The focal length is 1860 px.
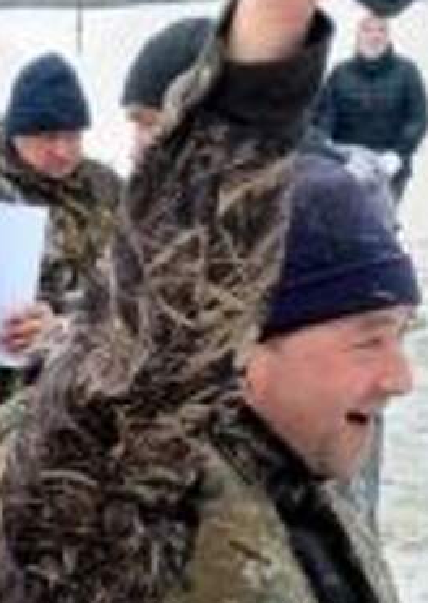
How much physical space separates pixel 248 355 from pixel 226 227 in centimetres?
23

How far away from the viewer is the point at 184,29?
393cm

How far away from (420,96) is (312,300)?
8067 mm

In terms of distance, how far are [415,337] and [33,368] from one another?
7056mm

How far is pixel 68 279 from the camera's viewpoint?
3844mm

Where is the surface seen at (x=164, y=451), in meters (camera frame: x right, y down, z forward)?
(-0.04, 0.12, 1.50)

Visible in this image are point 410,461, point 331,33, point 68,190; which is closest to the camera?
point 331,33

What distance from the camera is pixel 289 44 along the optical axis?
137cm

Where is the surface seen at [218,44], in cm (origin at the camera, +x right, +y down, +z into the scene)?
(0, -19, 139)

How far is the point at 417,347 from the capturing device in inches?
385

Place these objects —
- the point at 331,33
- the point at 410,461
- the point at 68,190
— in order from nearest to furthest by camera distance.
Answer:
the point at 331,33 < the point at 68,190 < the point at 410,461

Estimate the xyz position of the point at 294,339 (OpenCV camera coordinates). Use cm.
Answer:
(7, 3, 170)

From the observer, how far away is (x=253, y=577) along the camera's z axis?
1.60 meters

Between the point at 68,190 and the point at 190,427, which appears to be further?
the point at 68,190

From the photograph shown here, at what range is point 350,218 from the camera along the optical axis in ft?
5.54

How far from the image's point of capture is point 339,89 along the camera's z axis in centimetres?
953

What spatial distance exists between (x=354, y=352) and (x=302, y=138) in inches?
12.9

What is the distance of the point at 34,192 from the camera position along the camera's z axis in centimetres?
389

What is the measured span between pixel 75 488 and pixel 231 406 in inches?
8.5

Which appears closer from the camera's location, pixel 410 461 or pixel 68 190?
pixel 68 190

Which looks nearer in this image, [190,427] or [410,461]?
[190,427]

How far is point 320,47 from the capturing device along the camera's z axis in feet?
4.54

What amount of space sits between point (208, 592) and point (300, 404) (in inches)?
8.9
